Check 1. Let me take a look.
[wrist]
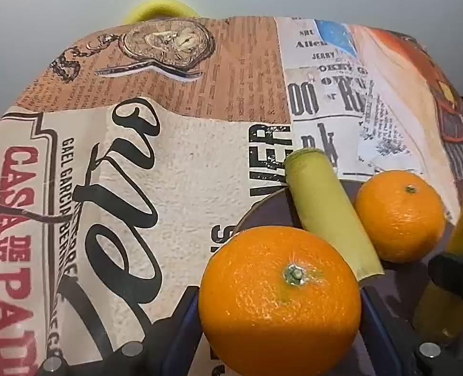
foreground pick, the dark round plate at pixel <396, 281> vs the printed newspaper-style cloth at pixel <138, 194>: the dark round plate
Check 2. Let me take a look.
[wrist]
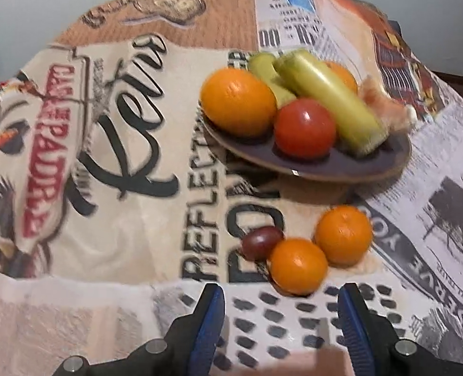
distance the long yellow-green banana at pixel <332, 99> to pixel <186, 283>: 7 in
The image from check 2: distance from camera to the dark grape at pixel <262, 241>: 7 in
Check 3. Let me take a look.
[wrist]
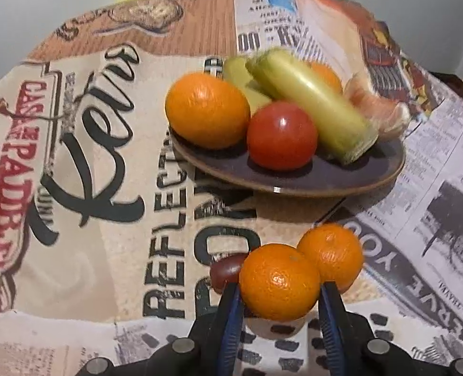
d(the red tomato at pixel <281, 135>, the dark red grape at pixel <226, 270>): 3 in
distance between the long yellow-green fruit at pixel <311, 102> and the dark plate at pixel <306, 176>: 2 in
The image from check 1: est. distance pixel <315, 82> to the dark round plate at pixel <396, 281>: 10 in
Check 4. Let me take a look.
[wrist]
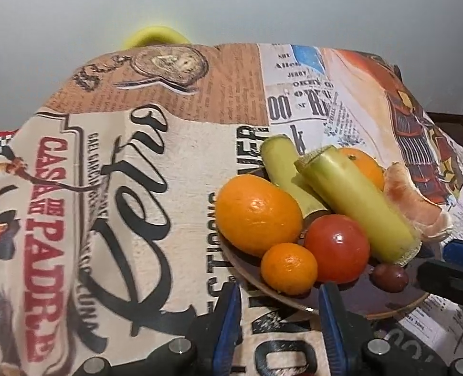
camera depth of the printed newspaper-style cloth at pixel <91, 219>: 9 in
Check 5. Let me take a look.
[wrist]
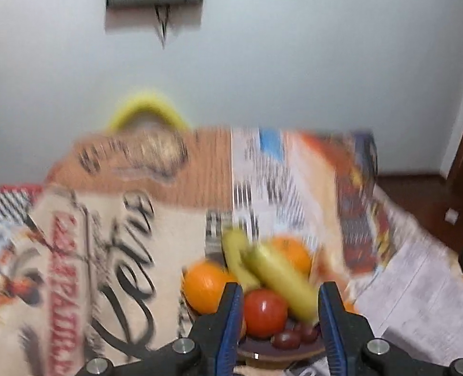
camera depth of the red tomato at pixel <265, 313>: 10 in
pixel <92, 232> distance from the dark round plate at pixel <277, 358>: 12 in
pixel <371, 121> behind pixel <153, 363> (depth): 58 in
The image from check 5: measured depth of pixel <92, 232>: 15 in
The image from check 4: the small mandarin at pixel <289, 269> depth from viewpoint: 6 in
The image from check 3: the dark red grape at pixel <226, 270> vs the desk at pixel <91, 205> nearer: the dark red grape
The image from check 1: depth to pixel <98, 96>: 11 in
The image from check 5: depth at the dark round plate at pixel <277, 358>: 9 in
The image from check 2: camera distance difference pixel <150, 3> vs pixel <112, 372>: 14 in
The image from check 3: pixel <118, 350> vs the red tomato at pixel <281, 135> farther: the red tomato at pixel <281, 135>
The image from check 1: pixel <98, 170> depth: 8 in
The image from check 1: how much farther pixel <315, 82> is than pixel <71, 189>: 4 in
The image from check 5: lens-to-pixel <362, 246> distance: 16 in
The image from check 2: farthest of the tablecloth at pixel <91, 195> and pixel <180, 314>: the tablecloth at pixel <91, 195>
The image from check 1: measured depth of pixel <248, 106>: 12 in
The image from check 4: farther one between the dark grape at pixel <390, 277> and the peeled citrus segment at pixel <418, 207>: the peeled citrus segment
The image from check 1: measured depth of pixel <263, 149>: 10 in
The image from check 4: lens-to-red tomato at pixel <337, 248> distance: 7 in
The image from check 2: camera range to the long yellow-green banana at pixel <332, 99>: 9 in
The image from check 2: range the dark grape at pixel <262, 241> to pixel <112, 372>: 5 in
